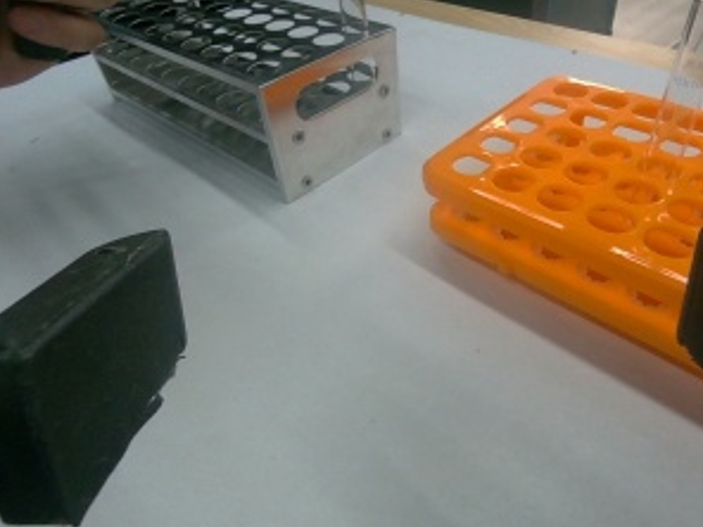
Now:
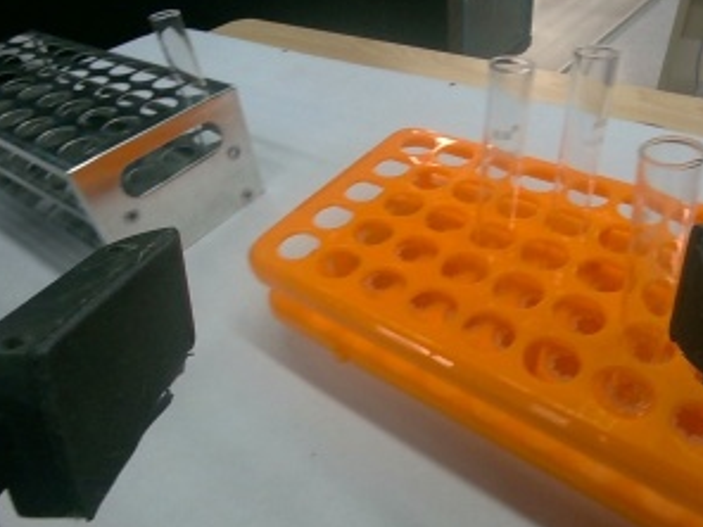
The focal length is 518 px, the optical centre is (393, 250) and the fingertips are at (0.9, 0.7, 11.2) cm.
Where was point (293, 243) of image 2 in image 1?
[464, 162]
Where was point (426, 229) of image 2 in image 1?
[592, 157]
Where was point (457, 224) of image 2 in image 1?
[621, 155]
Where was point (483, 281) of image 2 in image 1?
[655, 202]
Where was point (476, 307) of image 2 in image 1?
[650, 222]
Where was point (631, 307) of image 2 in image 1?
out of view
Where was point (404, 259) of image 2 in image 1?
[576, 180]
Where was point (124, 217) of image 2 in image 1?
[293, 137]
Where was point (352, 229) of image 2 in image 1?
[519, 154]
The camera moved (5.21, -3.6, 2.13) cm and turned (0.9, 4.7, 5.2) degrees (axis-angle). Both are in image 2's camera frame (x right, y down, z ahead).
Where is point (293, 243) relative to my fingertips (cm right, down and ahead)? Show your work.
Match in image 1: (464, 162)
Lens distortion: small
With the camera's turn undone = (464, 162) rotated by (-0.9, -4.7, -5.2) degrees = (413, 167)
Parallax in x = 413 - 293 = 120 px
Pixels from centre = 413 - 393 = 20 px
Depth = (focal length * move right - pixels from centre * move ahead) / parallax = (518 * 5.21 - 20 * 2.13) / 120 = (2698.78 - 42.6) / 120 = 2656.18 / 120 = 22.1 cm
Right of the camera = (x - centre x) * depth / focal length = (293 - 393) * 22.1 / 518 = -4.3 cm
Down from the camera = (y - centre y) * depth / focal length = (243 - 250) * 22.1 / 518 = -0.3 cm
From the fingertips = (right, down, depth) - fingertips = (-4.3, -0.3, 22.1) - (0.9, 0.7, 11.2) = (-5.2, -1.0, 10.9) cm
Between the fingers? no
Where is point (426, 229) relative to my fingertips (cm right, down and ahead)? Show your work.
Match in image 1: (592, 157)
Lens distortion: small
With the camera's turn undone = (592, 157) rotated by (-0.9, -4.7, -5.2) degrees = (536, 153)
Parallax in x = 536 - 426 = 110 px
Pixels from centre = 536 - 393 = 143 px
Depth = (focal length * move right - pixels from centre * move ahead) / parallax = (518 * 5.21 - 143 * 2.13) / 110 = (2698.78 - 304.59) / 110 = 2394.19 / 110 = 21.8 cm
Right of the camera = (x - centre x) * depth / focal length = (426 - 393) * 21.8 / 518 = 1.4 cm
Down from the camera = (y - centre y) * depth / focal length = (229 - 250) * 21.8 / 518 = -0.9 cm
From the fingertips = (right, down, depth) - fingertips = (1.4, -0.9, 21.8) - (0.9, 0.7, 11.2) = (0.5, -1.6, 10.6) cm
Between the fingers? no
